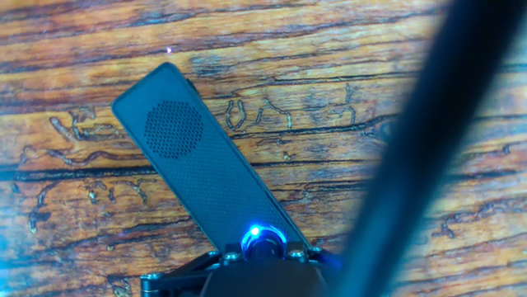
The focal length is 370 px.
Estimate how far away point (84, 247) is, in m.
0.356
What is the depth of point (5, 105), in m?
0.352
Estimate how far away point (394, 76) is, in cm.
32.8
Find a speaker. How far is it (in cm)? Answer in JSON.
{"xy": [174, 130], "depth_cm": 28.3}
